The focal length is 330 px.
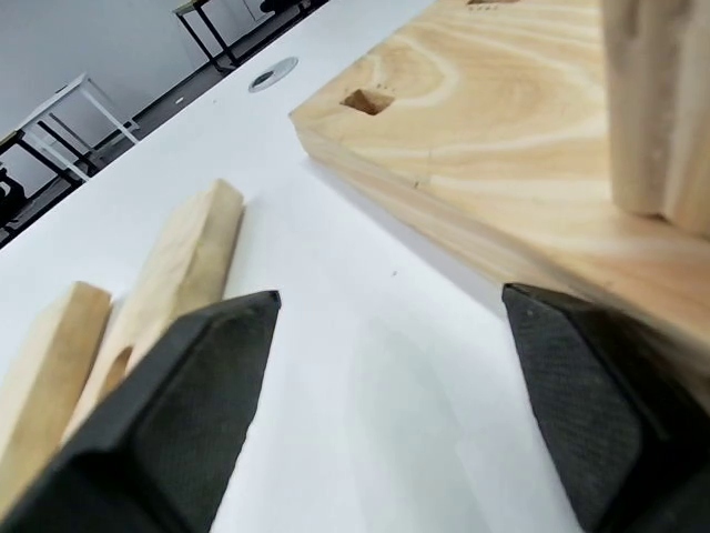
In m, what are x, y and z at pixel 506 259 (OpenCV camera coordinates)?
(0.041, -0.007, 0.101)

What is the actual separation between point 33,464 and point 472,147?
224 mm

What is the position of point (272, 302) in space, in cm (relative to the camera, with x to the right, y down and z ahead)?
(-2.7, 0.5, 9.3)

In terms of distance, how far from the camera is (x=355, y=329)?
13.2 centimetres

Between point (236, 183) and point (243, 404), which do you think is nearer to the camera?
point (243, 404)

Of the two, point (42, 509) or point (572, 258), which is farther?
point (572, 258)

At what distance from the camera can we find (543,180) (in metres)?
0.095

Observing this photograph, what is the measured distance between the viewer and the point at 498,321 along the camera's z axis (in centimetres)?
10.9

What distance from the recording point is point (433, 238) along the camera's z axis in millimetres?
139

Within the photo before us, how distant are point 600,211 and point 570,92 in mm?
54

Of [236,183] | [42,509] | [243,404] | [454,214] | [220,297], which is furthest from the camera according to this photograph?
[236,183]

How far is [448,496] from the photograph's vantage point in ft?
0.289

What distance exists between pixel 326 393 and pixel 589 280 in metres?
0.089

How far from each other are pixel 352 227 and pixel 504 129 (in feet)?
0.263

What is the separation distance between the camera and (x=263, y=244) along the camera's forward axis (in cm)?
19.2

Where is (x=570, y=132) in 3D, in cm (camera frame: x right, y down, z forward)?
(6.0, -4.5, 10.1)

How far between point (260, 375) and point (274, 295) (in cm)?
2.2

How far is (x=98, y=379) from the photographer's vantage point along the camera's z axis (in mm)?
153

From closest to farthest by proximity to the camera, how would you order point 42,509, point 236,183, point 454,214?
point 42,509, point 454,214, point 236,183

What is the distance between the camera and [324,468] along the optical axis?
0.105 metres

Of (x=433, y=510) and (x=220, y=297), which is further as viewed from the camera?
(x=220, y=297)

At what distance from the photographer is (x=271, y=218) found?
0.207 metres

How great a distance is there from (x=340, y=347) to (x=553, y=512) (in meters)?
0.081
